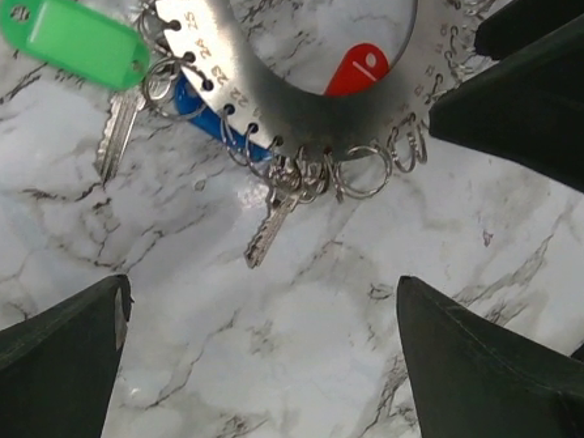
Which direction, right or left, do you sweep the green-tagged key at pixel [46, 25] to get it closer to the gripper, as the camera sees it?
right
Setting something down next to the blue key at pixel [188, 101] but not between the blue key at pixel [188, 101] and the green-tagged key at pixel [46, 25], which side of the blue key at pixel [188, 101] should it go, left or right?
right
